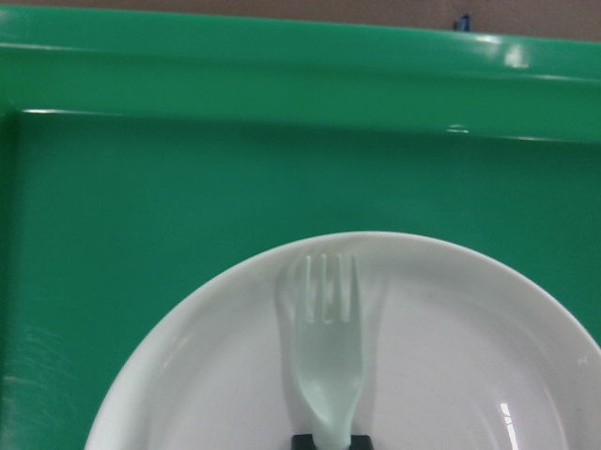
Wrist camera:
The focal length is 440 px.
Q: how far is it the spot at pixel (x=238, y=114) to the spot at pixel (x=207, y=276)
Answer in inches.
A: Approximately 2.4 inches
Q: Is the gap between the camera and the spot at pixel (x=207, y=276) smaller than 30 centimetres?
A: Yes
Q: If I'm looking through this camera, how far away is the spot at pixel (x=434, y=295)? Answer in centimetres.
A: Approximately 15.4 centimetres
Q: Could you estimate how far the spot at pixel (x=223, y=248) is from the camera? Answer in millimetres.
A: Approximately 161 millimetres
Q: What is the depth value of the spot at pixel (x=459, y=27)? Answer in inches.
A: Approximately 6.7 inches
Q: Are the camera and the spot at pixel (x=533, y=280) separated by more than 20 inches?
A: No
